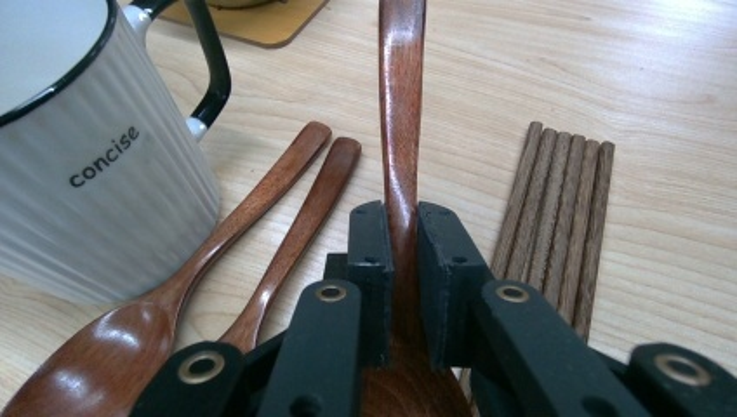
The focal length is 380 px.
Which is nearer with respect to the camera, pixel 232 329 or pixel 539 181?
pixel 232 329

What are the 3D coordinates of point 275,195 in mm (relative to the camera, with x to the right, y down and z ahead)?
(-45, -6, 185)

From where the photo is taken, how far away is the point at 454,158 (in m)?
0.201

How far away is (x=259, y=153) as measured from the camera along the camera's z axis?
0.681 feet

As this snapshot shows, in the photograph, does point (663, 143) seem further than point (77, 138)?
Yes

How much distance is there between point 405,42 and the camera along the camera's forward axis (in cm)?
9.8

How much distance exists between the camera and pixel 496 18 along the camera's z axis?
0.878 feet

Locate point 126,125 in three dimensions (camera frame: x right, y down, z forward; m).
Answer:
(-0.072, -0.025, 0.112)

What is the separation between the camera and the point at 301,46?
257 mm

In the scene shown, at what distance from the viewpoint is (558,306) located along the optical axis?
0.153 m

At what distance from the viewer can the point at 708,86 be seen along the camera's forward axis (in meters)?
0.225

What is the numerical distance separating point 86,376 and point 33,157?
0.088 m

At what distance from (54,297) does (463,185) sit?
19.7 centimetres

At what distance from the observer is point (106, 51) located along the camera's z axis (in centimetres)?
10.2

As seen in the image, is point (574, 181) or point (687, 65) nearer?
point (574, 181)

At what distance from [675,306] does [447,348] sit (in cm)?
13.9

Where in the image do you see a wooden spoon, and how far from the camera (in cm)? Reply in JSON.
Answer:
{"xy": [400, 113], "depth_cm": 9.4}

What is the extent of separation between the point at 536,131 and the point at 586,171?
0.108ft
